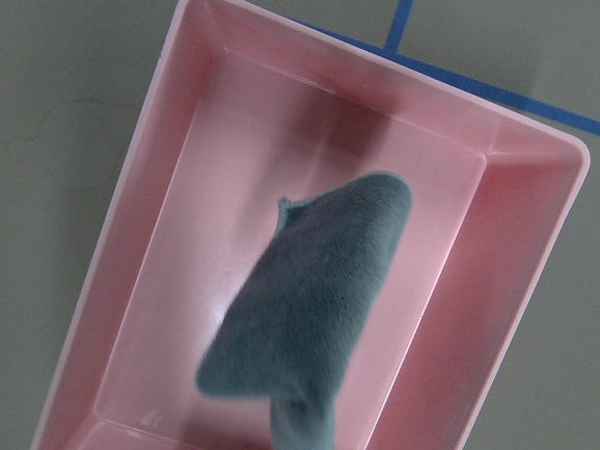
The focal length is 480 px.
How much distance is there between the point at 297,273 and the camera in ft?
0.80

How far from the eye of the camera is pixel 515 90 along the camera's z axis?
0.37 m

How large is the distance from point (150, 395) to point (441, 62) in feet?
1.13

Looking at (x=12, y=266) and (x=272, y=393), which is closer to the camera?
(x=272, y=393)

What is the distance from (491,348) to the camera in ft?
0.99

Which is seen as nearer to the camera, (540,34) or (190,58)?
(190,58)

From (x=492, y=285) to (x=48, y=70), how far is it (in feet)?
1.14

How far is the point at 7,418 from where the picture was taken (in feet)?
1.24

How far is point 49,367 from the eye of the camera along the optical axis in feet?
1.23

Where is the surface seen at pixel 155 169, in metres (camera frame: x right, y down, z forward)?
(-0.093, -0.035, 0.306)

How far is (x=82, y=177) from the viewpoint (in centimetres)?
35.6

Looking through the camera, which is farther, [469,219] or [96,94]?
[469,219]

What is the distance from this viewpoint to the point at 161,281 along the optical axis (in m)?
0.37

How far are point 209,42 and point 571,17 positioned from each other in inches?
10.76

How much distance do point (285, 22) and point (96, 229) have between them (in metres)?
0.21

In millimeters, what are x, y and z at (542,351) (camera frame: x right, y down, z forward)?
(203, 106, 407)

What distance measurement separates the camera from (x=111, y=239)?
0.27 meters

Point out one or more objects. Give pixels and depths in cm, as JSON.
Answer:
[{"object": "grey-green cloth", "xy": [311, 305], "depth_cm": 22.3}, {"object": "pink bin", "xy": [165, 181], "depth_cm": 34.1}]
